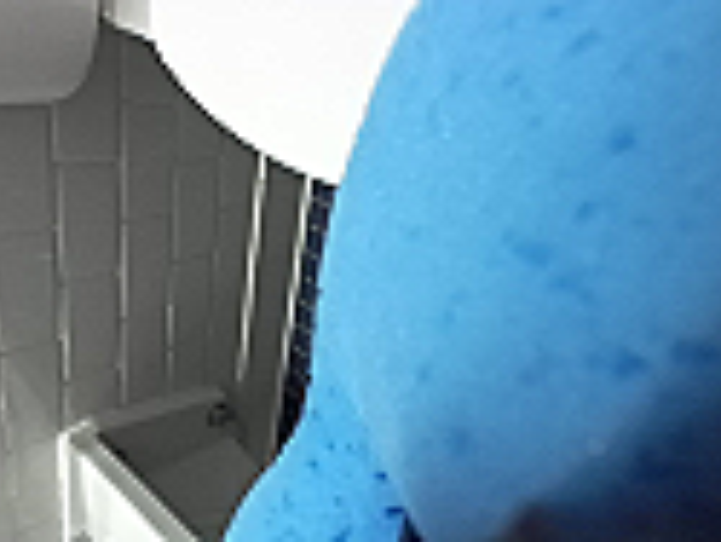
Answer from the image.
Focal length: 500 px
Pixel column 233, row 158 is how far from the camera? (in cm) Looking through the camera, pixel column 233, row 158 is about 82.3 cm away.
Which sits in front relative to the camera, pixel column 337, row 112 or pixel column 124, row 83? Comparing how far pixel column 337, row 112 and pixel column 124, row 83 are from the camera, the nearer is pixel column 337, row 112.
Find the distance between pixel column 170, row 296 and the camera. (in cm) Pixel column 170, row 296 is at a depth of 83.7 cm.
What is the range offset of pixel column 164, row 464 behind pixel column 89, row 296? (in cm) Measured from the camera, pixel column 164, row 464 sits behind pixel column 89, row 296 by 18.5 cm.
Compute the depth of pixel column 43, row 175 in camera coordinates. (in cm) The distance from the camera to pixel column 43, row 175 comes out to 63.6 cm.
Between pixel column 233, row 158 and pixel column 170, row 296, how far is it? (in cm) The distance separating pixel column 170, row 296 and pixel column 233, row 158 is roughly 24.9 cm.
What's the distance between pixel column 89, row 296 and pixel column 164, row 464? (in cm) Pixel column 89, row 296 and pixel column 164, row 464 sit about 36.6 cm from each other.
